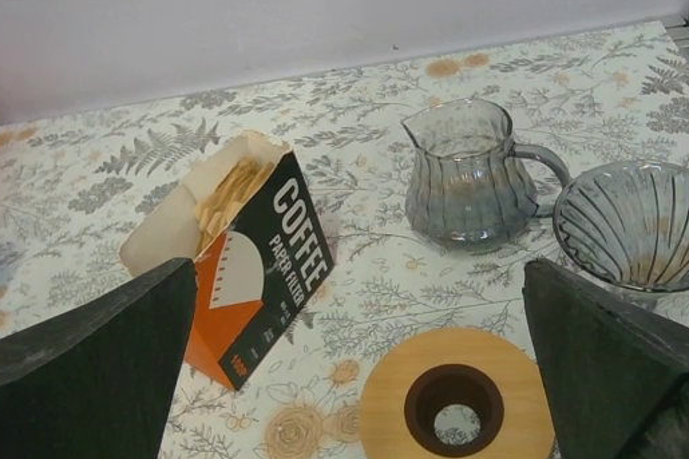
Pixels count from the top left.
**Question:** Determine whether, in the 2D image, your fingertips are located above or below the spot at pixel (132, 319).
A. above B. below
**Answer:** A

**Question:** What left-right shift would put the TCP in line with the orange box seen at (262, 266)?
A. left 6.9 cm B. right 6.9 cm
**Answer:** A

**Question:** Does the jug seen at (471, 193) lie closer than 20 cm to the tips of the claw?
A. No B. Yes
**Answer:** A

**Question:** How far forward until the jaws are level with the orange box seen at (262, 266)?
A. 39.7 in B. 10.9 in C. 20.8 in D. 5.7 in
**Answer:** D

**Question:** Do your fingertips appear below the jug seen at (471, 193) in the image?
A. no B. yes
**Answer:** B

